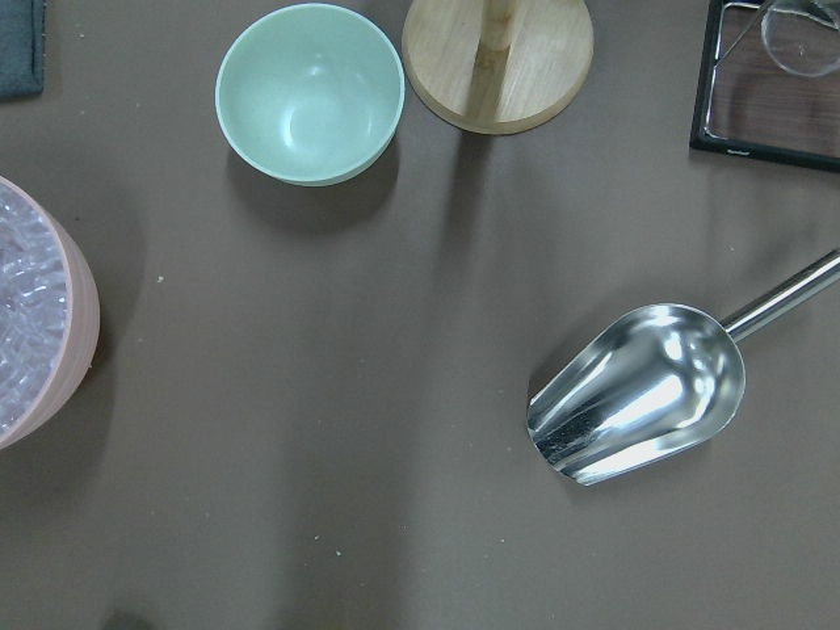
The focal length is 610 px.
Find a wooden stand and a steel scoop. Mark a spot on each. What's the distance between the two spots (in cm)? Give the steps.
Wooden stand: at (496, 66), depth ≈ 47.3 cm
Steel scoop: at (658, 381), depth ≈ 41.6 cm
Gap in the image plane ≈ 26.1 cm
Depth gap = 47.3 − 41.6 = 5.7 cm
Total distance = √(gap in the image plane² + depth gap²) = √(26.1² + 5.7²) = 26.7 cm
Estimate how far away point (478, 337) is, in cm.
45.4
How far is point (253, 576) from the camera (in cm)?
43.6
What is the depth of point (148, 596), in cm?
43.7
